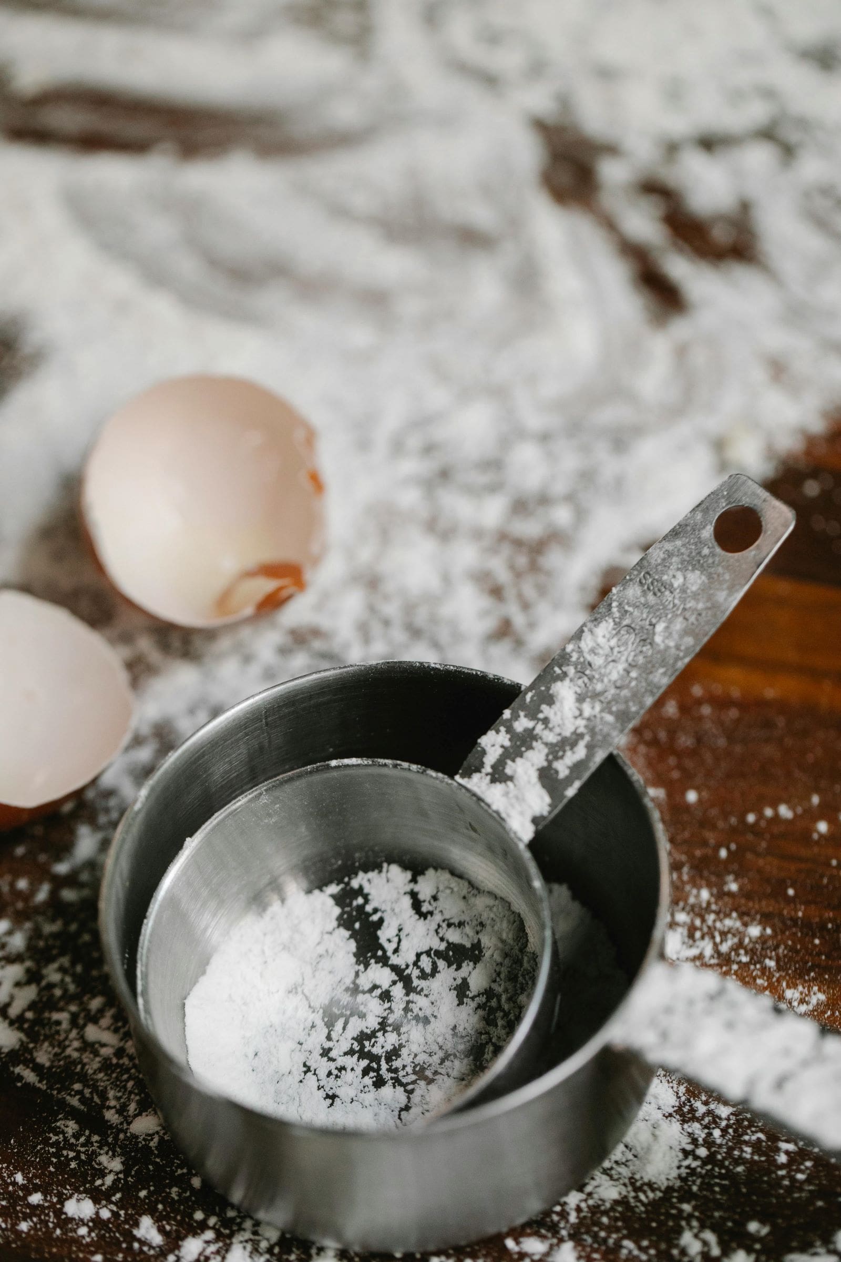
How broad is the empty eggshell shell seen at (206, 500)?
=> I'd say 4.4 cm.
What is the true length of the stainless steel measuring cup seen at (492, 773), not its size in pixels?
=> 11.3 cm, roughly.
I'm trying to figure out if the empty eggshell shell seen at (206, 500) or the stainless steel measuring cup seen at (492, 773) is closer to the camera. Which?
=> The stainless steel measuring cup is in front.
